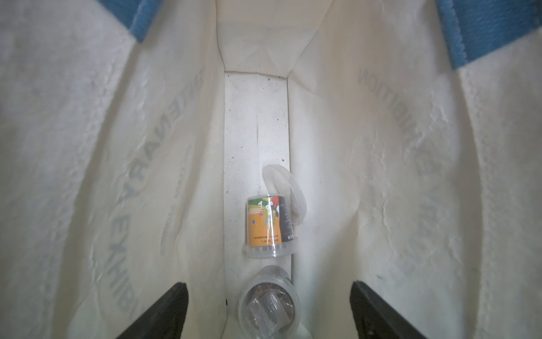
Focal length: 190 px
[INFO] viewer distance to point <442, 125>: 10.1 centimetres.
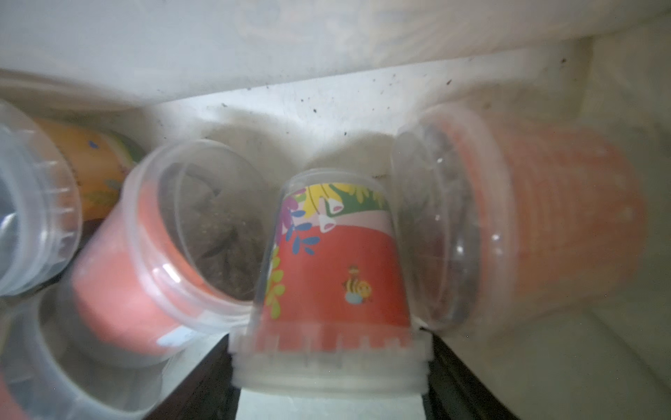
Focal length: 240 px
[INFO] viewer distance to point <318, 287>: 7.5 centimetres.
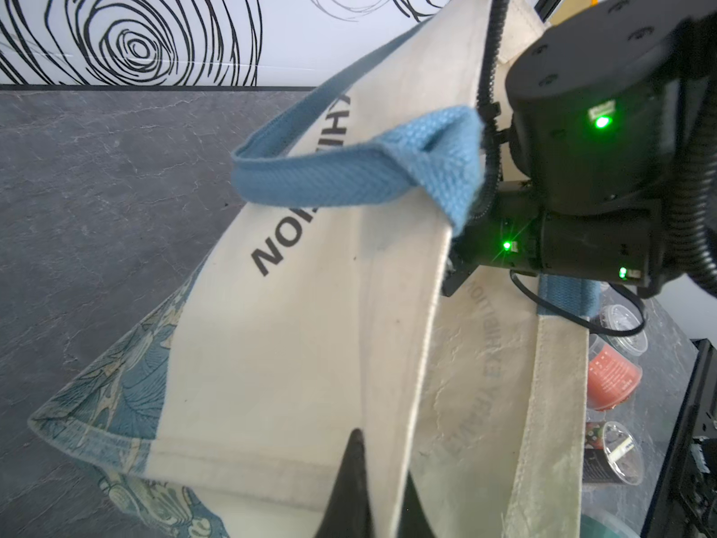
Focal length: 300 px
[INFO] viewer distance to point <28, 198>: 27.3 centimetres.
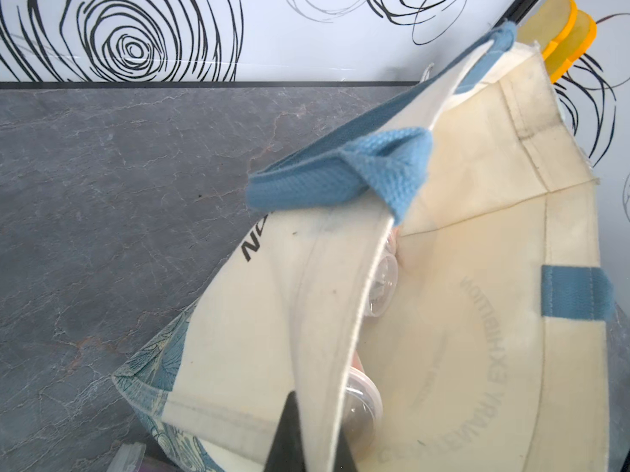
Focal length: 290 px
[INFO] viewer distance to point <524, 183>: 26.9 centimetres.
